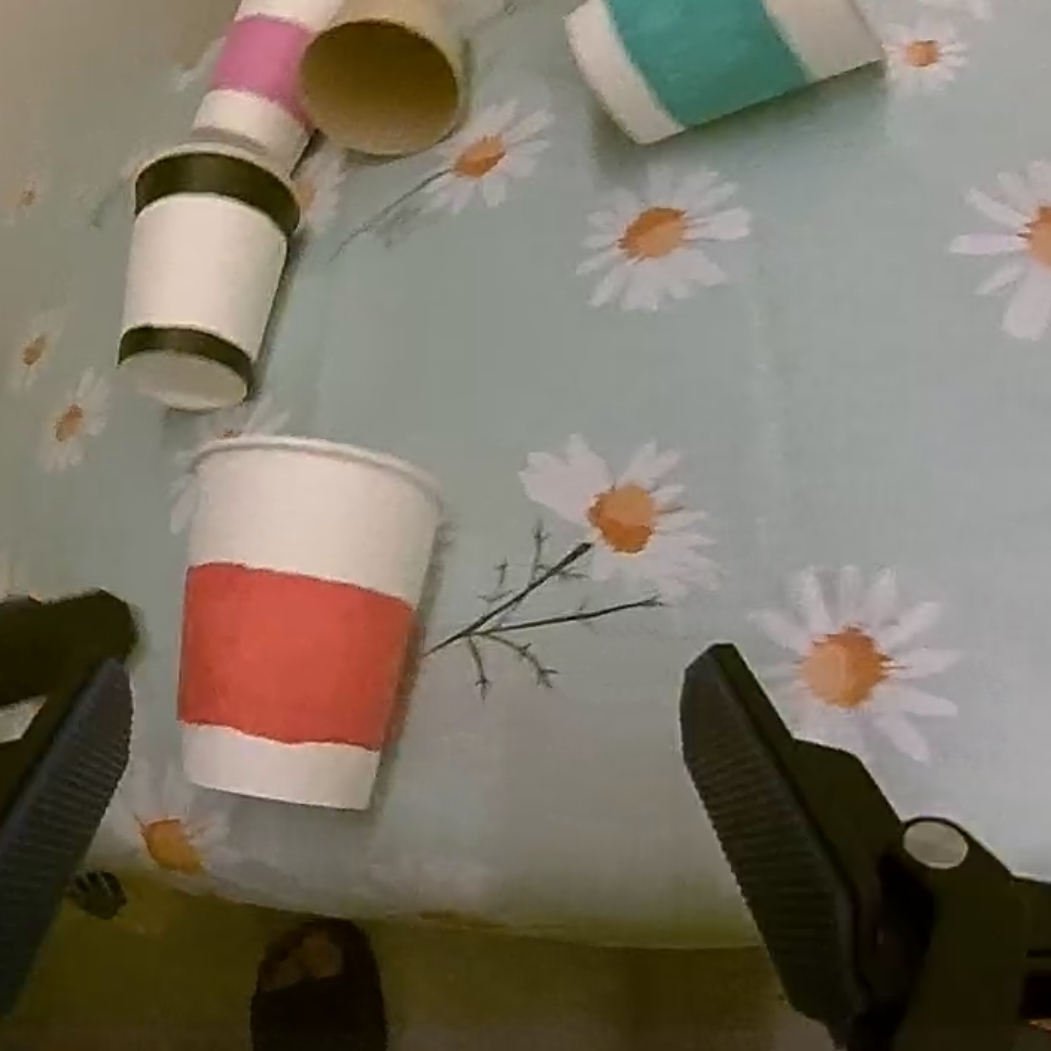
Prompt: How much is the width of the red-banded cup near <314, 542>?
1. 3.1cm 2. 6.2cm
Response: 2.

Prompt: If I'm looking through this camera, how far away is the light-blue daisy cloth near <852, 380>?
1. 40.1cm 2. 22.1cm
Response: 2.

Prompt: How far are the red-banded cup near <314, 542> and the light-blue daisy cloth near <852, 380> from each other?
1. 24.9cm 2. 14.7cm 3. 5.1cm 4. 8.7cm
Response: 2.

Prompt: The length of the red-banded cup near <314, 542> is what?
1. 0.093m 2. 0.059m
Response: 1.

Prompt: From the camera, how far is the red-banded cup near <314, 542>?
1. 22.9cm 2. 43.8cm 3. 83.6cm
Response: 1.

